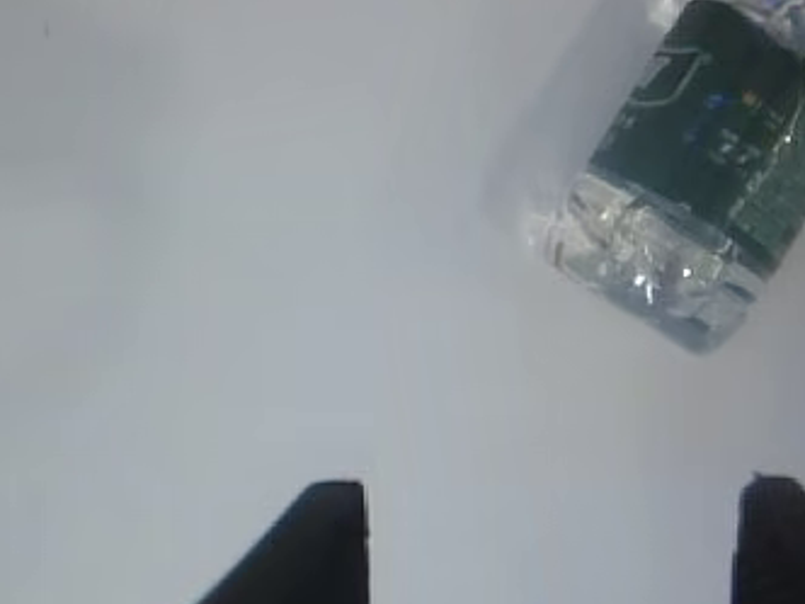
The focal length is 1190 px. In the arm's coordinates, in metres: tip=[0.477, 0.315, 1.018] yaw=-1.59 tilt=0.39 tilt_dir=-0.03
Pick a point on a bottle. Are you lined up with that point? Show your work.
Bottle: pixel (704, 180)
Going straight down, the gripper lands at: (535, 372)
Gap right in the picture: about 0.043 m
Gap up in the picture: about 0.054 m
Picture right, in the arm's axes = (cos(yaw), sin(yaw)) = (cos(-1.59), sin(-1.59)) = (-0.019, -1.000)
Picture up, in the arm's axes = (-sin(yaw), cos(yaw)) = (1.000, -0.019)
Move = gap right * picture right + gap up * picture up = 0.043 * (-0.019, -1.000) + 0.054 * (1.000, -0.019) = (0.053, -0.044) m
Target = tip + move = (0.477, 0.315) + (0.053, -0.044) = (0.530, 0.271) m
Distance to move = sqrt(0.053^2 + (-0.044)^2) = 0.069 m
Lined up (within 0.02 m)? 0.069 >= 0.02, so no
